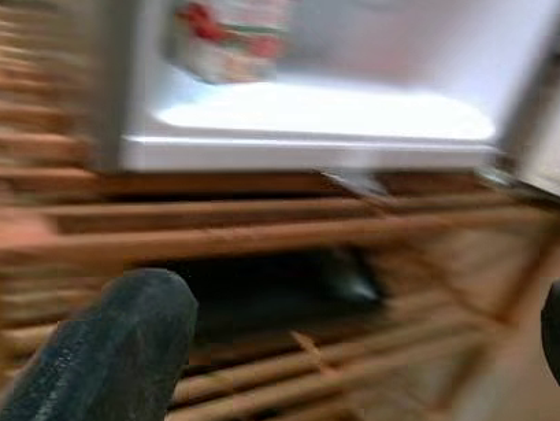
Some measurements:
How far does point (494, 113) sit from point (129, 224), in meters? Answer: Best guess: 0.345 meters.
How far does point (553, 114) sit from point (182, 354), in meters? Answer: Best guess: 0.481 meters.
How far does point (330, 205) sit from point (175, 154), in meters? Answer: Best guess: 0.142 meters.
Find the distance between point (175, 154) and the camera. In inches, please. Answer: Roughly 13.0 inches from the viewpoint.
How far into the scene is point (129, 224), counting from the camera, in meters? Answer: The depth is 0.339 meters.
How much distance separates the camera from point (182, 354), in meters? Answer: Approximately 0.099 meters.
